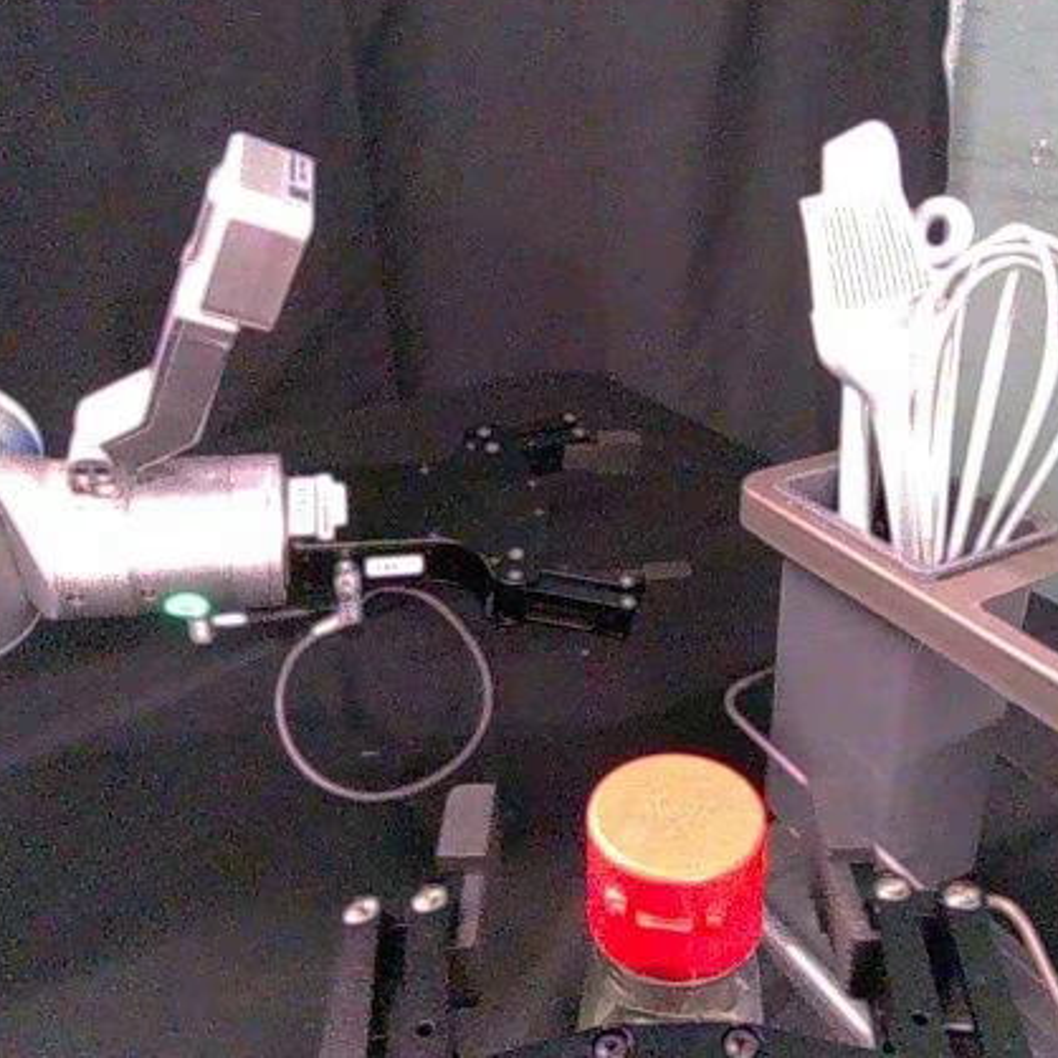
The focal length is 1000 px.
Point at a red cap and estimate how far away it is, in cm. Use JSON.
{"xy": [672, 823], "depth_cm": 15.8}
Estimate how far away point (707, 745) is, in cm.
43.3
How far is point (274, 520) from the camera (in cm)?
35.0
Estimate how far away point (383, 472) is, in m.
0.404
